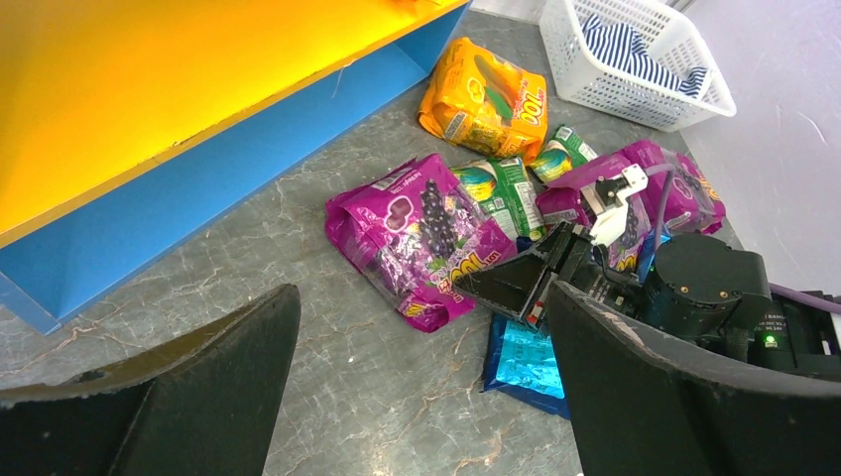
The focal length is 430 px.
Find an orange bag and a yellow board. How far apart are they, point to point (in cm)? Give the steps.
Orange bag: pixel (483, 104), depth ~ 53.3 cm
Yellow board: pixel (132, 74), depth ~ 27.6 cm
Gap in the image plane ~ 26.8 cm
Depth gap = 53.3 - 27.6 = 25.7 cm
Distance = sqrt(gap in the image plane**2 + depth gap**2) = sqrt(26.8**2 + 25.7**2) = 37.1 cm
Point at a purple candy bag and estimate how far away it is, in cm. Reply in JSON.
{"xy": [413, 232], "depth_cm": 41.1}
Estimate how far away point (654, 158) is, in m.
0.64
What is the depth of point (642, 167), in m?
0.64
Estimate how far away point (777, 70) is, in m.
0.72
